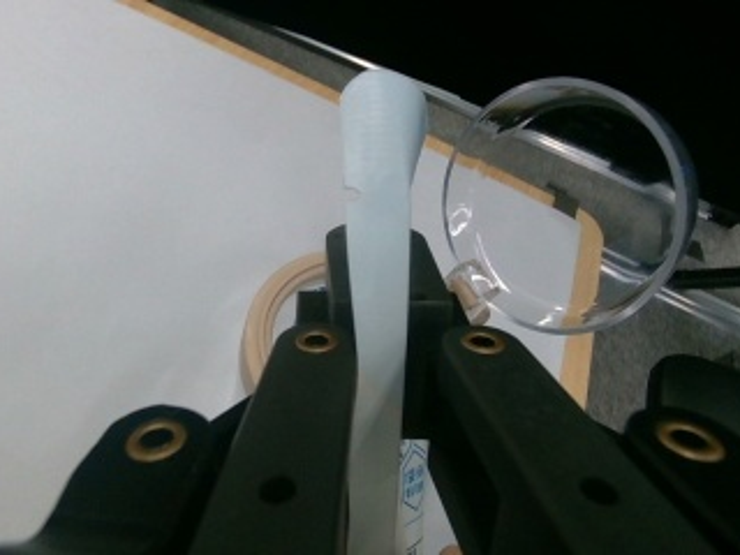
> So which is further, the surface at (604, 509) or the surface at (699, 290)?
The surface at (699, 290).
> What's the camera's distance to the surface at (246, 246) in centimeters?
Roughly 29.8 centimetres.
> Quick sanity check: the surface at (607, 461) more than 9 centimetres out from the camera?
Nope.
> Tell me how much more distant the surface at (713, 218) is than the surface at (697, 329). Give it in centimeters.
Roughly 23.4 centimetres.
